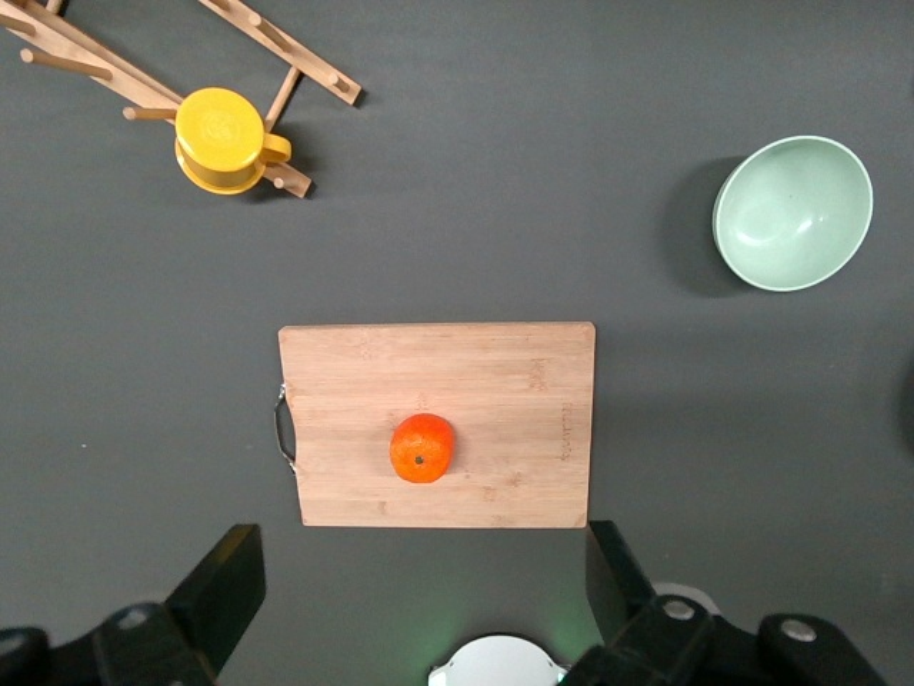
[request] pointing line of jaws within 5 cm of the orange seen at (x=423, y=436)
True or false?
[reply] False.
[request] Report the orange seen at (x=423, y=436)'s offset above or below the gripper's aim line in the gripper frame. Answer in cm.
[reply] 6.0 cm down.
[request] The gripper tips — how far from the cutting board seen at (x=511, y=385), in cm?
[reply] 42.8 cm.
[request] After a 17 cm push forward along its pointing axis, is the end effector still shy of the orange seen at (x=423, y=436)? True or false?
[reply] True.
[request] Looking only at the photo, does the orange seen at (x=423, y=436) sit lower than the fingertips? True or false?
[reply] False.
